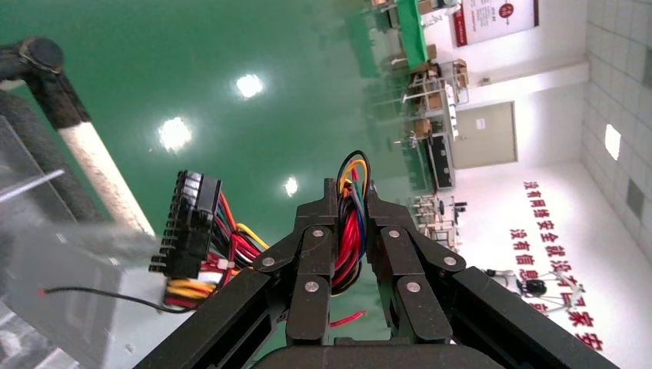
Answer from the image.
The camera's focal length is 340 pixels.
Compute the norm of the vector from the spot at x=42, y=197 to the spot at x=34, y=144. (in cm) roughly 5.6 cm
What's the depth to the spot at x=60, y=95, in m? About 0.308 m from the camera.
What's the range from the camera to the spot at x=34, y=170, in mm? Depth: 341 mm.
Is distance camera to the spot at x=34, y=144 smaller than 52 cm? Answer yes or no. yes
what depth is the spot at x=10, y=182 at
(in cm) Roughly 32.3 cm.
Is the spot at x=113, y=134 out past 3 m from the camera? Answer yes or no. no
